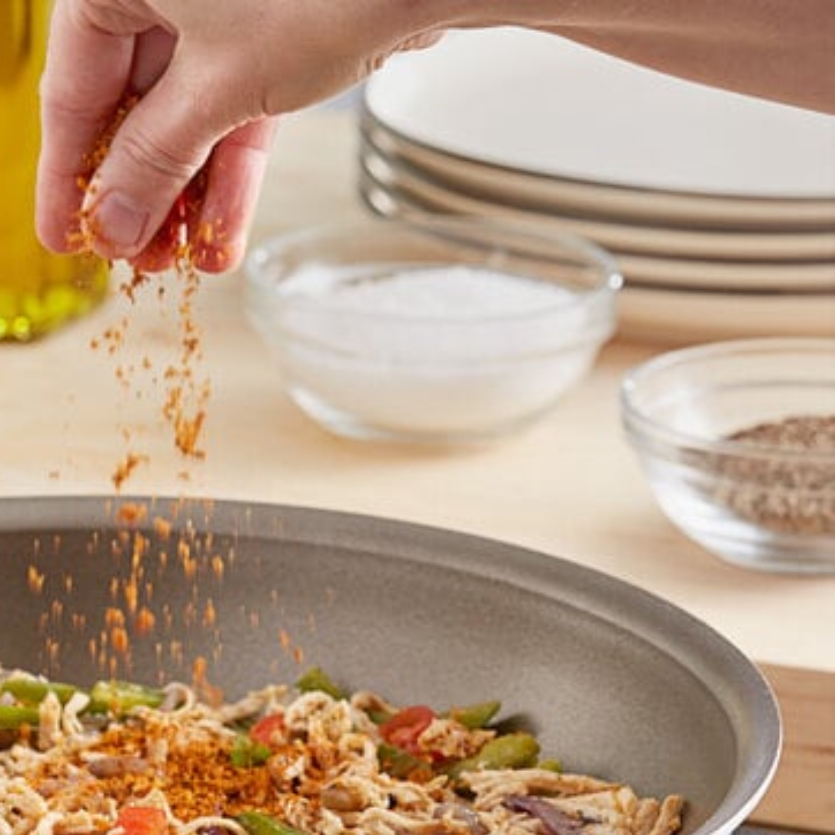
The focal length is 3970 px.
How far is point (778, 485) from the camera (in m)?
1.083
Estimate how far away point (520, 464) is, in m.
1.187
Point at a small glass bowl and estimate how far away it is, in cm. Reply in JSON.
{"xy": [430, 324], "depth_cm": 117.5}
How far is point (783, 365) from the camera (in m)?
1.181
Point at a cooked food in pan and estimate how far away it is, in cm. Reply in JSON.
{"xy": [91, 822], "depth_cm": 90.5}
